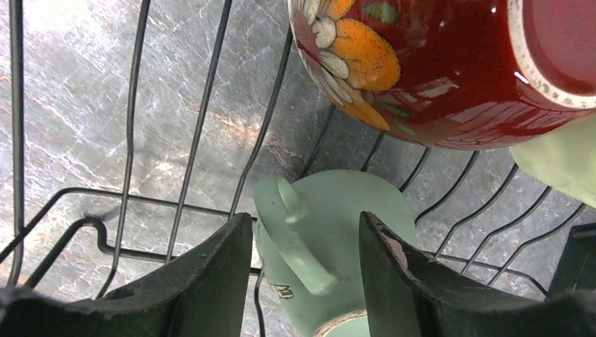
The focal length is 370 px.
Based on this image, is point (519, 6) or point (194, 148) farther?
point (194, 148)

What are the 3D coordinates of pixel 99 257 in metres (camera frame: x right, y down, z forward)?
(-0.120, 0.054, 0.225)

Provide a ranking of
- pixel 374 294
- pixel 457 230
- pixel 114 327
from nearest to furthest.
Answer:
pixel 114 327, pixel 374 294, pixel 457 230

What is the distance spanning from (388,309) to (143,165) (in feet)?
0.507

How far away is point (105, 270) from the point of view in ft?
0.756

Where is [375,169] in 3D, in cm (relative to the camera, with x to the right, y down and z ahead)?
(4.6, 0.1, 21.9)

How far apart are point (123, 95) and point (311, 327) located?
0.137 metres

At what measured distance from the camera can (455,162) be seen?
0.734 ft

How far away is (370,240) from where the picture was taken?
117 millimetres

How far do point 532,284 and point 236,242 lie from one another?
0.926 feet

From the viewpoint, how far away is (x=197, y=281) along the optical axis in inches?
3.22

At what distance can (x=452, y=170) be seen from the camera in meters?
0.226

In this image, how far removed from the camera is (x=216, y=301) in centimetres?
9.0

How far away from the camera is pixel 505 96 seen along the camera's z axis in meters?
0.085

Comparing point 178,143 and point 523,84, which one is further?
point 178,143

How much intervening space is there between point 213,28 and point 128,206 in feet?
0.361

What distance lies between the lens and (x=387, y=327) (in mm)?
93

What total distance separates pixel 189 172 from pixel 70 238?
0.228 ft

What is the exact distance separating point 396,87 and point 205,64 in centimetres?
10.9

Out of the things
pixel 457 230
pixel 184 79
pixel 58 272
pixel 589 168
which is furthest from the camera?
pixel 457 230

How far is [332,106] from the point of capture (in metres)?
0.197

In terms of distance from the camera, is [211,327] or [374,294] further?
[374,294]

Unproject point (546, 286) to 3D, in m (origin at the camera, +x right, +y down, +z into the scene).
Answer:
(0.205, 0.098, 0.296)
